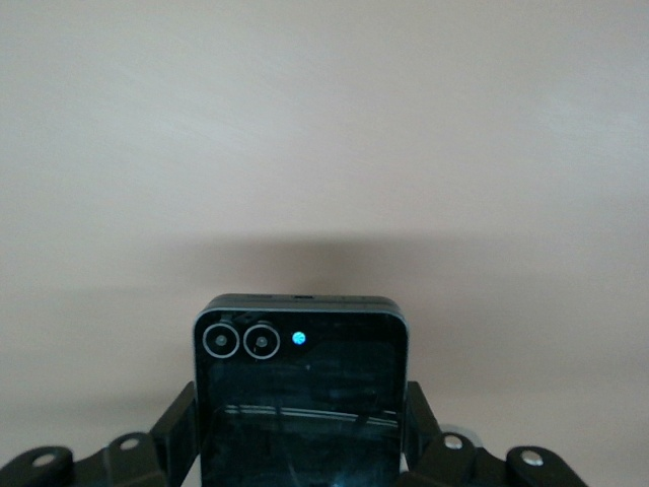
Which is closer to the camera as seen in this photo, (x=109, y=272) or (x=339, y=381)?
(x=339, y=381)

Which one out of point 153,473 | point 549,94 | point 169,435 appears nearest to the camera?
point 153,473

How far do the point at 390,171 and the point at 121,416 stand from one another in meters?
0.240

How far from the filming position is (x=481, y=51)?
0.244 metres

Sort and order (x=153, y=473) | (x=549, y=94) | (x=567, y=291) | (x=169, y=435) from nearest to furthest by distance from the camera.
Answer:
1. (x=153, y=473)
2. (x=169, y=435)
3. (x=549, y=94)
4. (x=567, y=291)

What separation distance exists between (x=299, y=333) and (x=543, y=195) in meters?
0.212

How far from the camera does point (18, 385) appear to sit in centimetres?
24.8

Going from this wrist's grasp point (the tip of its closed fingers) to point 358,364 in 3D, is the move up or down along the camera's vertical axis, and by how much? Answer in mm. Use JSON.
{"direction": "up", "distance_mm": 22}

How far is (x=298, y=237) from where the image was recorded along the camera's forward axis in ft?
0.829

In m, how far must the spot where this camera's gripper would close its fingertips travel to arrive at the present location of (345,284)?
0.106

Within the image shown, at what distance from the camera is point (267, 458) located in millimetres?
139

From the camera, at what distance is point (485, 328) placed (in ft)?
0.900

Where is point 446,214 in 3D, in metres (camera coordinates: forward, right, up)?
(0.260, 0.079, 0.022)

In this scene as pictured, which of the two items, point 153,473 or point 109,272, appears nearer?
point 153,473

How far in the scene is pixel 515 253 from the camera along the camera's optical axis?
268 millimetres

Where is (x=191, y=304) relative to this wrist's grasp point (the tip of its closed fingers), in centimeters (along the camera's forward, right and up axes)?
(8.5, -7.6, 2.6)

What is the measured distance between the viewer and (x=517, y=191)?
0.860ft

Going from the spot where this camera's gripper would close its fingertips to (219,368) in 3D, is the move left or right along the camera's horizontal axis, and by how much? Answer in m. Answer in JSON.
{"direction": "left", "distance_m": 0.027}

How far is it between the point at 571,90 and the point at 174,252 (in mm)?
275

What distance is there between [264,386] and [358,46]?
0.662 ft

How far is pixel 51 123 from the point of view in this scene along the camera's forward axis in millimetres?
228

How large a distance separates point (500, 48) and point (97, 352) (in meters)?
0.321

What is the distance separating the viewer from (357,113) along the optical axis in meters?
0.245

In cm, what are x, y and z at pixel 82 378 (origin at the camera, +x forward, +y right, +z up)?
(25.3, -15.9, -8.5)

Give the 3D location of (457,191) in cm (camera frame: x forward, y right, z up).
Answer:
(25.9, 8.6, 3.7)

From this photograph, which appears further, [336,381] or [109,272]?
[109,272]

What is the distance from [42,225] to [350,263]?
0.191m
